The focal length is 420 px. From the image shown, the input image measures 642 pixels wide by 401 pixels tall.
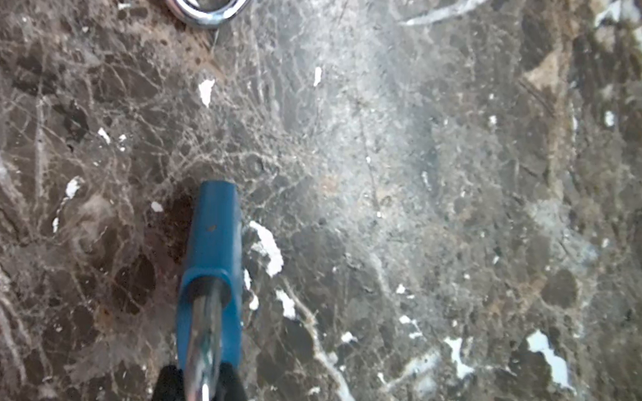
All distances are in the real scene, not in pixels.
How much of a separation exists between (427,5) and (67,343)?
0.559ft

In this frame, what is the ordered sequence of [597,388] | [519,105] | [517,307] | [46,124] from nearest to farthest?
[46,124], [519,105], [517,307], [597,388]

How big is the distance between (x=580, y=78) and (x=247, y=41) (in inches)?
5.32

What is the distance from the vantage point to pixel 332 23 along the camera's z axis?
149 mm

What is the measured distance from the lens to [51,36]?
110 mm

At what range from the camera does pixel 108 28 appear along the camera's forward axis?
0.384 feet

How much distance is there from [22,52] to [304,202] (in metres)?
0.107

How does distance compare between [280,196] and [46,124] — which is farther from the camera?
[280,196]

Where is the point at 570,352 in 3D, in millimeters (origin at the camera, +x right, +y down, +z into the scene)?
(99, 58, 224)

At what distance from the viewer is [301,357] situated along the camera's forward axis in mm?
172

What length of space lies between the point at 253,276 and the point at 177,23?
88mm

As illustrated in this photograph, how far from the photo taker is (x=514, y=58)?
0.182 meters

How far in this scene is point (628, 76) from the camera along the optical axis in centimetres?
20.5

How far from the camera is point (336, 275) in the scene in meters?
0.170

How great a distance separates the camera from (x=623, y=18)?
198mm

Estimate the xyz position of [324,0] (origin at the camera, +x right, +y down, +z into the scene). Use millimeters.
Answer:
(1, -65, 146)

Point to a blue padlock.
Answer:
(210, 238)

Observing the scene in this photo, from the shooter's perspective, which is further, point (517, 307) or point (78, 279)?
point (517, 307)
